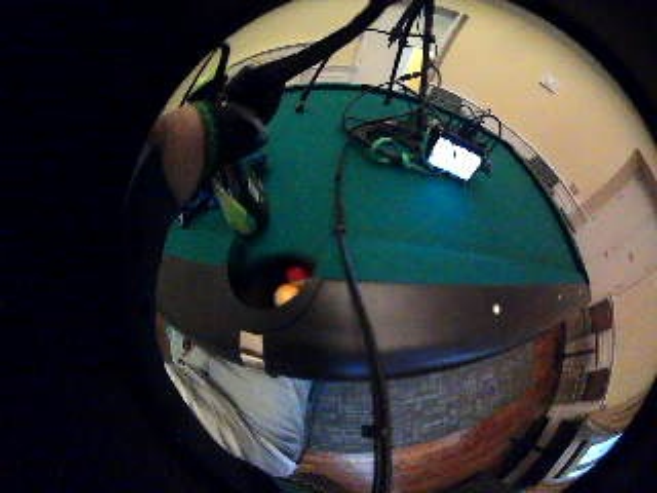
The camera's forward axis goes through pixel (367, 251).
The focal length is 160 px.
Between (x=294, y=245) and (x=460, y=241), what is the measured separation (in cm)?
27.8

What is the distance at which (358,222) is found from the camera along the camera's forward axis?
0.241 m

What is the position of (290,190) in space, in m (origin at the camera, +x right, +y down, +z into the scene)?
(-0.138, -0.112, 0.250)

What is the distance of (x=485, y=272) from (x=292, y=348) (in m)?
0.320

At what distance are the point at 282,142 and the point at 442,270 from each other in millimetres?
449

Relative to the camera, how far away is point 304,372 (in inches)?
5.54

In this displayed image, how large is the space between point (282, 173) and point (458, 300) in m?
0.377

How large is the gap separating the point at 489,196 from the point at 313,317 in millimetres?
458

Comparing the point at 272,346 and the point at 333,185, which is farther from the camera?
the point at 333,185

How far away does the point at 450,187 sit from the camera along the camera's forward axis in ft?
0.998

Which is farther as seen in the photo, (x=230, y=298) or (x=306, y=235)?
(x=306, y=235)

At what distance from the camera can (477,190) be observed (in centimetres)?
31.3

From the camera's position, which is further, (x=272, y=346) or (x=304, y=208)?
(x=304, y=208)

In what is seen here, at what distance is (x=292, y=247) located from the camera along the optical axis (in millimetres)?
217

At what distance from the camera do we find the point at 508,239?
27.7cm

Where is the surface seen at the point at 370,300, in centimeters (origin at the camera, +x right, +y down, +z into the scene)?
(0.4, 6.0, 18.5)

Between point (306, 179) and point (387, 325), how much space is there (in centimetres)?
27.5

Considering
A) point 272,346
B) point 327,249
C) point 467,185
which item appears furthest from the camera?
point 467,185

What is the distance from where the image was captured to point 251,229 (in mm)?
200

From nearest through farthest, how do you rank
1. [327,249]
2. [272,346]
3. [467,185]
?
[272,346] < [327,249] < [467,185]

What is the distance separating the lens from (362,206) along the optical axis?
254mm

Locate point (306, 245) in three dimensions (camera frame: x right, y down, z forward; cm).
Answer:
(-8.9, -1.0, 22.1)

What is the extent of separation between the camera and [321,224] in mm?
234
